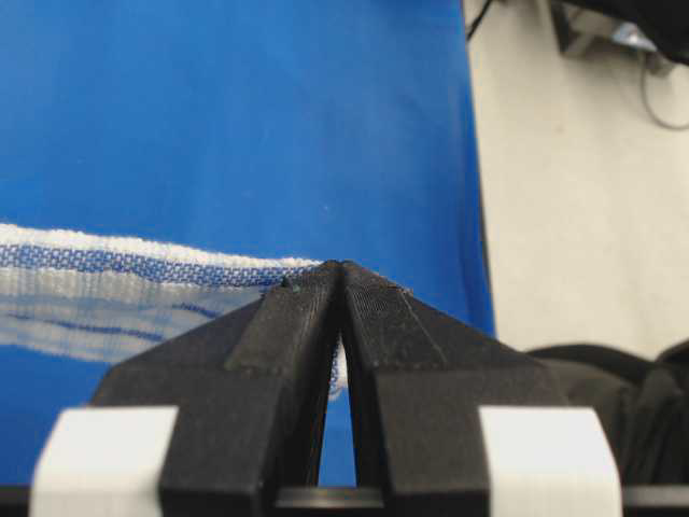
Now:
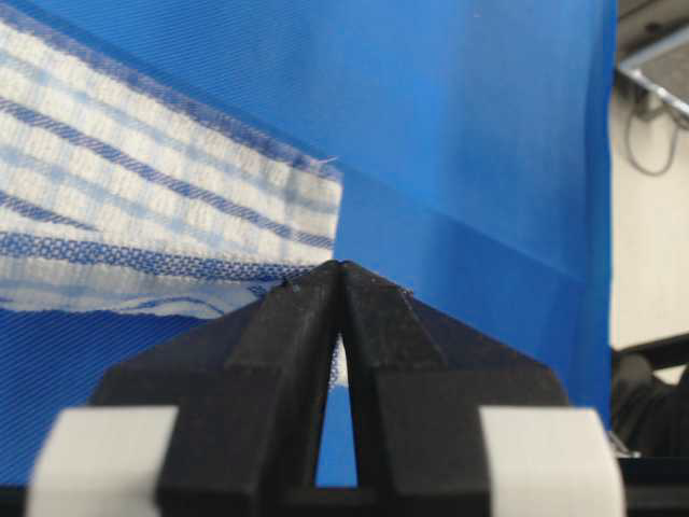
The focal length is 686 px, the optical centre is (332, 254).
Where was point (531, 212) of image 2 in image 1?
hidden
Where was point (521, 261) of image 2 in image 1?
hidden
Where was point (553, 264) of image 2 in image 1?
hidden
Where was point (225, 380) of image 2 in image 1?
on the gripper
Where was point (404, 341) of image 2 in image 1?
on the gripper
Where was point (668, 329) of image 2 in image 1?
out of view
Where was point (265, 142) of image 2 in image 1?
hidden
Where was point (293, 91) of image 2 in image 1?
hidden
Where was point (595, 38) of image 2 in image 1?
[462, 160]
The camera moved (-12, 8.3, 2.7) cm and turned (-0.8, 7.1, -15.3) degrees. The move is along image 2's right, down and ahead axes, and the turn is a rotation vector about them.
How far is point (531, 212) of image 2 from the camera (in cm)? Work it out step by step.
In image 1: hidden, so can't triangulate
Depth by eye ≈ 35.0 cm
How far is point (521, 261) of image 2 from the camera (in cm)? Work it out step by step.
In image 1: hidden, so can't triangulate
Depth by eye ≈ 33.7 cm
